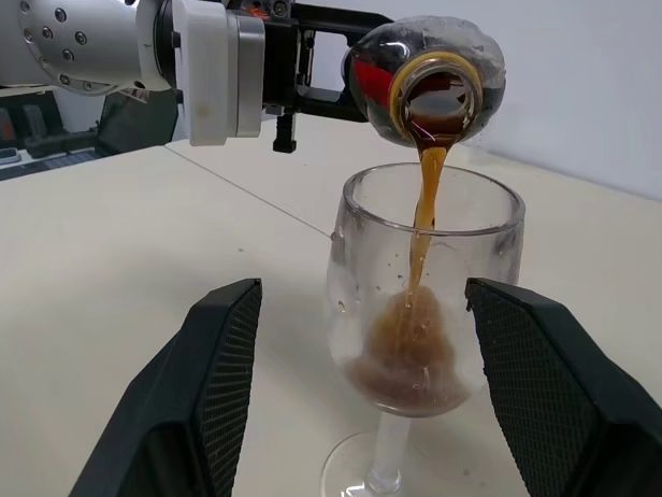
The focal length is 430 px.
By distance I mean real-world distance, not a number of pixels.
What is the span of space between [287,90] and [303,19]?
0.100 ft

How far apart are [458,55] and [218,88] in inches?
3.49

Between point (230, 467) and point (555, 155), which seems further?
point (555, 155)

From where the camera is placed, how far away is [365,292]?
146 mm

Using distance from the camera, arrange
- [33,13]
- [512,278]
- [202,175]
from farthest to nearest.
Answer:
1. [202,175]
2. [33,13]
3. [512,278]

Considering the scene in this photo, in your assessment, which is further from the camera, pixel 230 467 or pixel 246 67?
pixel 246 67

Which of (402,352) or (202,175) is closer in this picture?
(402,352)

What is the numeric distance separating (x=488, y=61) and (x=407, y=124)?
1.21 inches

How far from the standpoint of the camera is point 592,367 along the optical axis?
0.213ft

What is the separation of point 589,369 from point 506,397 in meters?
0.022

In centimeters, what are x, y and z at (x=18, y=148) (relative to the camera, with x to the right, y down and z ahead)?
(-72.8, -23.2, 96.2)

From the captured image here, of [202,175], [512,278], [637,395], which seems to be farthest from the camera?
[202,175]

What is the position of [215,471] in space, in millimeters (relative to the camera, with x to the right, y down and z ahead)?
(-18, 34, 64)

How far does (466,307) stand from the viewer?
135 millimetres

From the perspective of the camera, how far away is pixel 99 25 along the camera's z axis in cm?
18.8

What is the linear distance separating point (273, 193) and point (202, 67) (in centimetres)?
35.4

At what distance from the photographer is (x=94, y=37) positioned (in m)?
0.191

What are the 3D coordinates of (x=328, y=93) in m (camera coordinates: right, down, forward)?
(-0.001, -0.074, 0.202)

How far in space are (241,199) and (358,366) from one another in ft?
1.210

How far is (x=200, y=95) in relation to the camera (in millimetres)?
163

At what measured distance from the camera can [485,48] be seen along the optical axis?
13.5 cm

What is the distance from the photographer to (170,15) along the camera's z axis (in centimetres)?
18.5

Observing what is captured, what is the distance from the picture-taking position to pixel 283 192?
1.680ft
